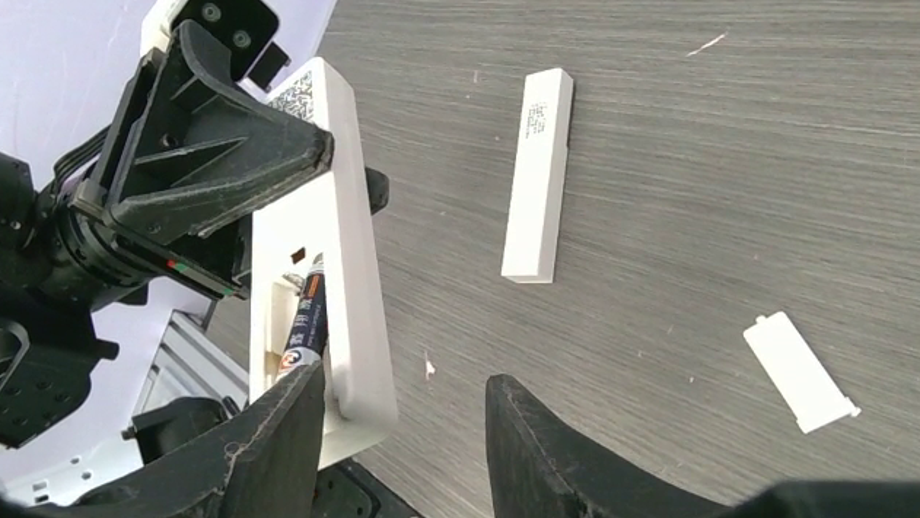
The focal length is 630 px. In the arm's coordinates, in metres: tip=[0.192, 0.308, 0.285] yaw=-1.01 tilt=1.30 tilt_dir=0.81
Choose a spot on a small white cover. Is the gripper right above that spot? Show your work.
Small white cover: pixel (798, 375)
Where the gripper would land: (737, 463)
Gap right in the picture ≈ 0.037 m
Gap up in the picture ≈ 0.043 m
Picture right, in the arm's axes = (cos(yaw), sin(yaw)) = (cos(-1.01), sin(-1.01)) = (0.532, -0.847)
Picture up, in the arm's axes = (-sin(yaw), cos(yaw)) = (0.847, 0.532)
Move = gap right × picture right + gap up × picture up = 0.037 × (0.532, -0.847) + 0.043 × (0.847, 0.532) = (0.056, -0.008) m
New position = tip + move = (0.192, 0.308) + (0.056, -0.008) = (0.248, 0.300) m
Distance to move = √(0.056² + (-0.008)²) = 0.057 m
Lined up (within 0.02 m)? 0.057 ≥ 0.02, so no
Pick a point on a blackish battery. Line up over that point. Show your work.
Blackish battery: pixel (308, 318)
Where the gripper would land: (737, 463)
Gap right in the picture ≈ -0.027 m
Gap up in the picture ≈ 0.021 m
Picture right, in the arm's axes = (cos(yaw), sin(yaw)) = (cos(-1.01), sin(-1.01)) = (0.532, -0.847)
Picture up, in the arm's axes = (-sin(yaw), cos(yaw)) = (0.847, 0.532)
Move = gap right × picture right + gap up × picture up = -0.027 × (0.532, -0.847) + 0.021 × (0.847, 0.532) = (0.003, 0.034) m
New position = tip + move = (0.192, 0.308) + (0.003, 0.034) = (0.195, 0.342) m
Distance to move = √(0.003² + 0.034²) = 0.034 m
Lined up already (within 0.02 m)? 0.034 ≥ 0.02, so no
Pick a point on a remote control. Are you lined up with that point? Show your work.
Remote control: pixel (344, 241)
Where the gripper would land: (737, 463)
Gap right in the picture ≈ -0.022 m
Gap up in the picture ≈ 0.044 m
Picture right, in the arm's axes = (cos(yaw), sin(yaw)) = (cos(-1.01), sin(-1.01)) = (0.532, -0.847)
Picture up, in the arm's axes = (-sin(yaw), cos(yaw)) = (0.847, 0.532)
Move = gap right × picture right + gap up × picture up = -0.022 × (0.532, -0.847) + 0.044 × (0.847, 0.532) = (0.026, 0.042) m
New position = tip + move = (0.192, 0.308) + (0.026, 0.042) = (0.218, 0.350) m
Distance to move = √(0.026² + 0.042²) = 0.049 m
Lined up (within 0.02 m)? 0.049 ≥ 0.02, so no
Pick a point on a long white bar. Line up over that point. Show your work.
Long white bar: pixel (537, 172)
Where the gripper would land: (737, 463)
Gap right in the picture ≈ -0.091 m
Gap up in the picture ≈ 0.200 m
Picture right, in the arm's axes = (cos(yaw), sin(yaw)) = (cos(-1.01), sin(-1.01)) = (0.532, -0.847)
Picture up, in the arm's axes = (-sin(yaw), cos(yaw)) = (0.847, 0.532)
Move = gap right × picture right + gap up × picture up = -0.091 × (0.532, -0.847) + 0.200 × (0.847, 0.532) = (0.121, 0.183) m
New position = tip + move = (0.192, 0.308) + (0.121, 0.183) = (0.313, 0.491) m
Distance to move = √(0.121² + 0.183²) = 0.219 m
Lined up already (within 0.02 m)? 0.219 ≥ 0.02, so no
